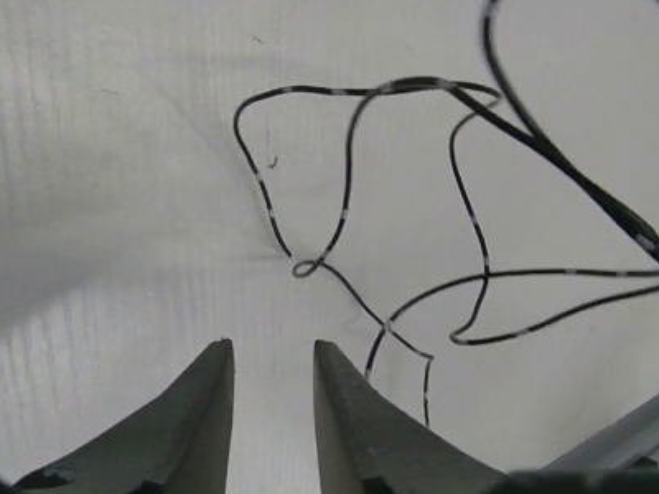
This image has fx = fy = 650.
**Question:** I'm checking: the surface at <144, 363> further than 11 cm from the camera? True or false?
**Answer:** true

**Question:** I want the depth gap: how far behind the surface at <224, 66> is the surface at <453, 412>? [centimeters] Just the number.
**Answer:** 12.2

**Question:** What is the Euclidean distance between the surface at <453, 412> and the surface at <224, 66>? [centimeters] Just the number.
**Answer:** 19.5

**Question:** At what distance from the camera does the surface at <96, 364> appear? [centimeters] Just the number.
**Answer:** 16.9

